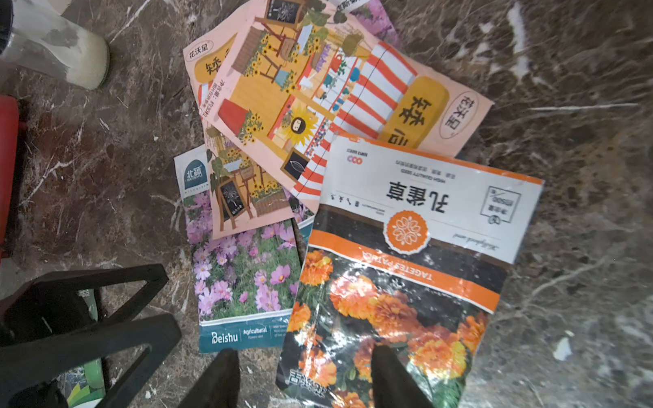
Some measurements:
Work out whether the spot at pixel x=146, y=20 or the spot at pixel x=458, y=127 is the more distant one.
the spot at pixel x=146, y=20
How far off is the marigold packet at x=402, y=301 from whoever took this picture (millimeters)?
172 millimeters
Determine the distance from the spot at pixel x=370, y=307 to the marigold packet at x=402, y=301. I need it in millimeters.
20 millimeters
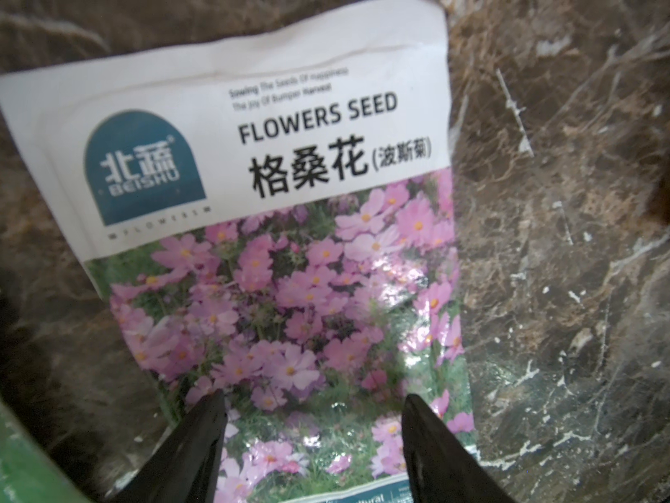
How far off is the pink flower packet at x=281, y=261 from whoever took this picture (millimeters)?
83 millimeters
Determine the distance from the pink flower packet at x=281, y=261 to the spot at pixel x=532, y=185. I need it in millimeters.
104 millimeters
